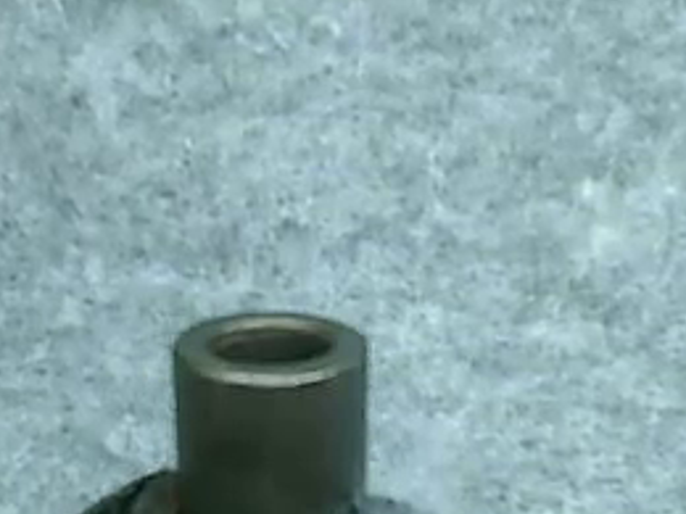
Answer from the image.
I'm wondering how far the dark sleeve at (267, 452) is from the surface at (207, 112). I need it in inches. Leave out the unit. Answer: 2.7
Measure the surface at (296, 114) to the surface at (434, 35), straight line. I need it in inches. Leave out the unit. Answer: 0.8
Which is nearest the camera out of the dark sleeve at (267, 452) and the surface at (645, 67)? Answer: dark sleeve at (267, 452)
